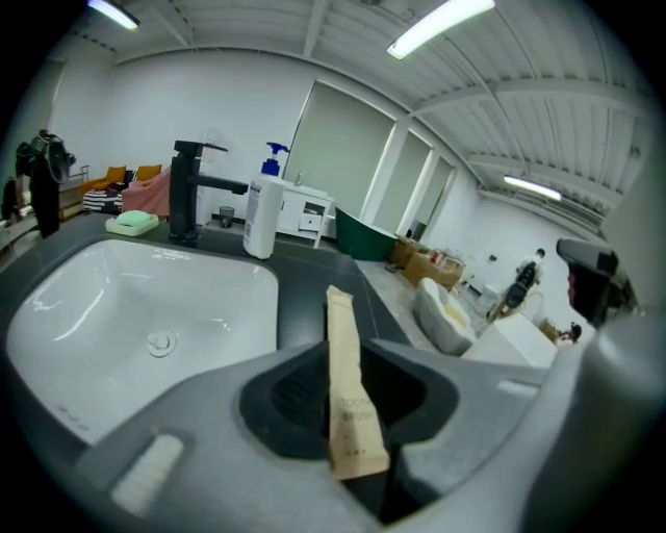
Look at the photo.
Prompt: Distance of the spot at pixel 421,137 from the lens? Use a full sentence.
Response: The estimated depth of the spot at pixel 421,137 from the camera is 87.1 in.

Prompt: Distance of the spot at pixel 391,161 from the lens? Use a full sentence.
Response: The estimated depth of the spot at pixel 391,161 from the camera is 92.5 in.

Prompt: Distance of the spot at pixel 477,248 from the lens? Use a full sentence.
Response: The estimated depth of the spot at pixel 477,248 from the camera is 130.8 in.

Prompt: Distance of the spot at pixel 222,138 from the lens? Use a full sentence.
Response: The estimated depth of the spot at pixel 222,138 from the camera is 58.9 in.

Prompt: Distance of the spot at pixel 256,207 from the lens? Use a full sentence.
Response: The estimated depth of the spot at pixel 256,207 from the camera is 8.6 in.

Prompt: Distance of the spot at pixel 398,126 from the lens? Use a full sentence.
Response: The estimated depth of the spot at pixel 398,126 from the camera is 80.5 in.

